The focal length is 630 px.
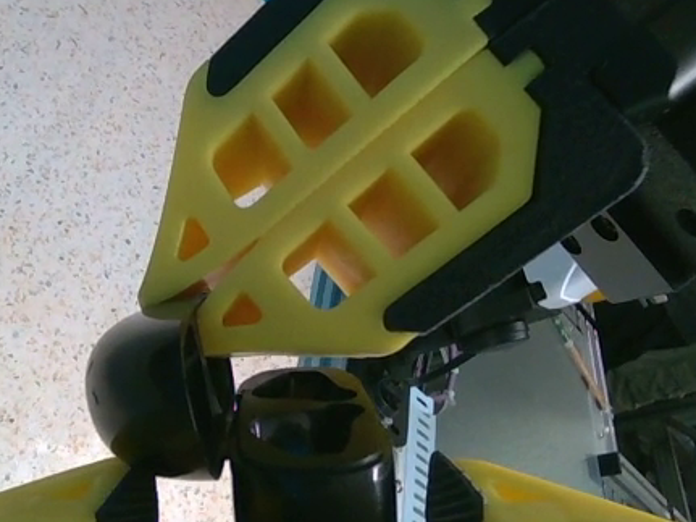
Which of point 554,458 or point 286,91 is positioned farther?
point 554,458

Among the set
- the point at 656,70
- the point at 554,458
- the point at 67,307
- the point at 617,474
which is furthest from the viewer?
the point at 617,474

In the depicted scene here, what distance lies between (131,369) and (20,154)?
0.306m

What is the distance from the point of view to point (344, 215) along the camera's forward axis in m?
0.088

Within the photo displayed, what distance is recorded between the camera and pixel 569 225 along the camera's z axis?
0.082 meters

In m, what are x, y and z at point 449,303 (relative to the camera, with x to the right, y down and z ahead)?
(0.013, 0.006, 0.085)

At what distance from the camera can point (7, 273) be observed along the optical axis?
299 mm

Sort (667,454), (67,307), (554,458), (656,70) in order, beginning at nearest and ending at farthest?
(656,70)
(67,307)
(554,458)
(667,454)

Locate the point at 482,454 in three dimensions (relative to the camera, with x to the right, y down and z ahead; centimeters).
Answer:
(12.7, 18.6, 61.7)

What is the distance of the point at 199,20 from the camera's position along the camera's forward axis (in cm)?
50.7

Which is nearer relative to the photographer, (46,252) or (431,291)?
(431,291)

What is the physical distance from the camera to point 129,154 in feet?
1.292

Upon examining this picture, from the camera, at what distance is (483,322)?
45.6 centimetres

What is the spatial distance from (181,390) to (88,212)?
0.311m

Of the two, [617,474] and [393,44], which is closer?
[393,44]

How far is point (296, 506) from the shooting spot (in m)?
0.073

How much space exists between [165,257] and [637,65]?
0.222ft

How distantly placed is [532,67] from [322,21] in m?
0.028

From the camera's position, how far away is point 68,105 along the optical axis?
0.368 metres

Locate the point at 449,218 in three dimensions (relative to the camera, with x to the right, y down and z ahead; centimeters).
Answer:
(1.3, -0.6, 8.5)

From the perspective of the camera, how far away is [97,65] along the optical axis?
39.8 cm

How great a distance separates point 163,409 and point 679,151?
88 millimetres
